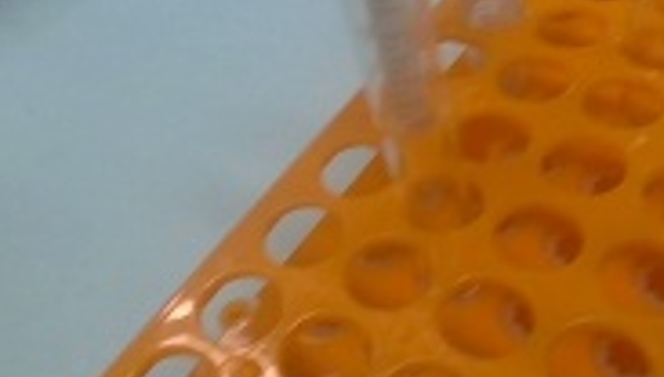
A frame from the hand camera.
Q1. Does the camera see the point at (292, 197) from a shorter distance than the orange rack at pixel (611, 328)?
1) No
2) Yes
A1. 1)

